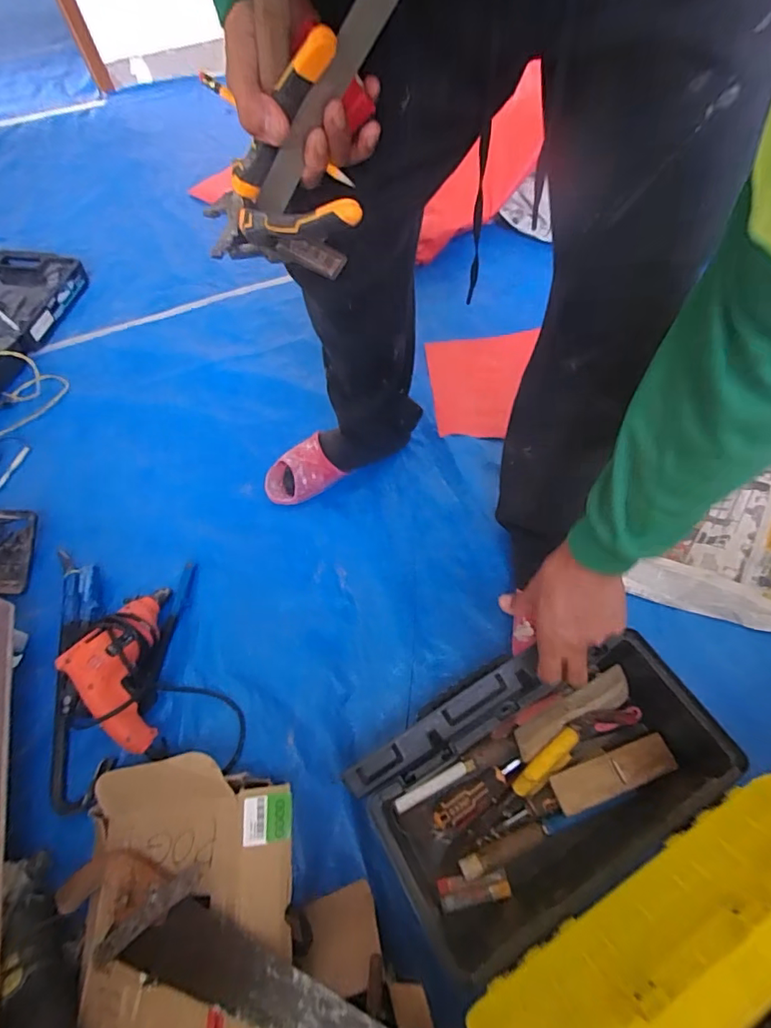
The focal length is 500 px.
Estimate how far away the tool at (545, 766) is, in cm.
64.1
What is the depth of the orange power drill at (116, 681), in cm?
75.0
